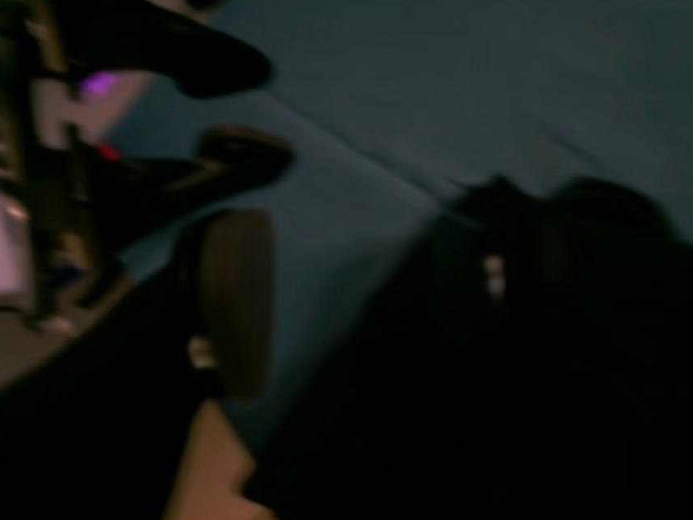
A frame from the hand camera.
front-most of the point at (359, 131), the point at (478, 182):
The point at (478, 182)
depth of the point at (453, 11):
31.0 centimeters
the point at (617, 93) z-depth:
23.2 centimeters
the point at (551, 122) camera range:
24.2 centimeters
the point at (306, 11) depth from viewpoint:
39.0 centimeters
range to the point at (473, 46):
28.9 centimeters
